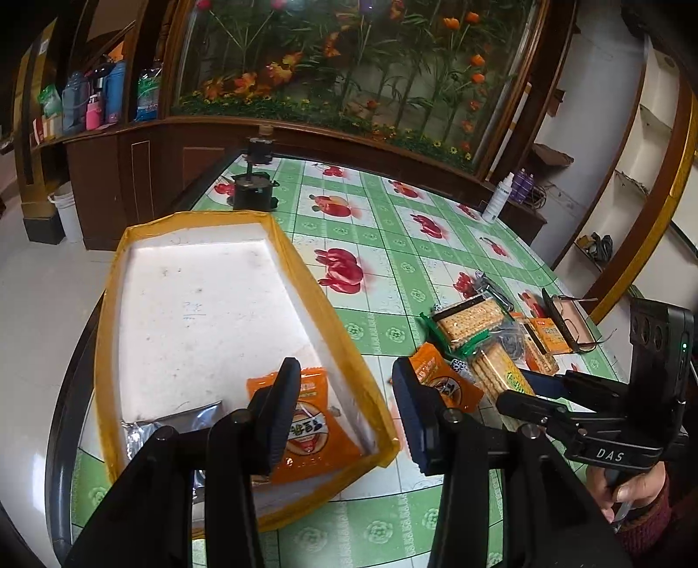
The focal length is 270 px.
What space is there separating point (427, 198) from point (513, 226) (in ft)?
3.89

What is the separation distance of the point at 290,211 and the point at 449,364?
0.33 metres

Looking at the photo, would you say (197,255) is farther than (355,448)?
Yes

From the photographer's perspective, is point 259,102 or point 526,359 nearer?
point 526,359

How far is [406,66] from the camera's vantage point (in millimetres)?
970

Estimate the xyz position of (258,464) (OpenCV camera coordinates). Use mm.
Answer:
(-25, 49, 62)

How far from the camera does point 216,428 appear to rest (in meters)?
0.07

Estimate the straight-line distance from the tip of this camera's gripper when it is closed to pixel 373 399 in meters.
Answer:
0.06

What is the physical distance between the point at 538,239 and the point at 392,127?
4.185 ft

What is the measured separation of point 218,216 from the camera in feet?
0.91

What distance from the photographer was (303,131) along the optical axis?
108.2 cm

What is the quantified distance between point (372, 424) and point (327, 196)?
1.418ft

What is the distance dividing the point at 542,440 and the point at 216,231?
33.6 centimetres

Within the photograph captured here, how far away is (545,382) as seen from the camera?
0.560ft

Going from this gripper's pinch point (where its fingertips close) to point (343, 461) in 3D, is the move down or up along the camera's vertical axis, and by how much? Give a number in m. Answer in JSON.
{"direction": "down", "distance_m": 0.085}

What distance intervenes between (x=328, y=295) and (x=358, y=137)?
1.16 meters

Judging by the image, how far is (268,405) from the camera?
0.08 metres

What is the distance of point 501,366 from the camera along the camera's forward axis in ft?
0.56

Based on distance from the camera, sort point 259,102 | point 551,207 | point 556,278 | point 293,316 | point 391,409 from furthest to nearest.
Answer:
point 551,207
point 259,102
point 556,278
point 293,316
point 391,409

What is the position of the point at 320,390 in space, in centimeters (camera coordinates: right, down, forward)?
(-2.0, 7.4, 19.6)

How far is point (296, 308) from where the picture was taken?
0.27m

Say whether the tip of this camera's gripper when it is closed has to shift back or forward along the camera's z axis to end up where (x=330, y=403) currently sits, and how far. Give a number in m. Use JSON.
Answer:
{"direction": "forward", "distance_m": 0.072}

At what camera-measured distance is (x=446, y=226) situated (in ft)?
1.87

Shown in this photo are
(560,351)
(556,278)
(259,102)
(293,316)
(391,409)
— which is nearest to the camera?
(391,409)

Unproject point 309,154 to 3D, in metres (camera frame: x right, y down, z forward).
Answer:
(-0.182, -0.684, 1.185)

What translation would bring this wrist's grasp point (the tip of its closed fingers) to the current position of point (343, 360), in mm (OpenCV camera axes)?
(-2, 17, 75)

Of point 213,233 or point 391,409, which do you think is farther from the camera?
point 213,233
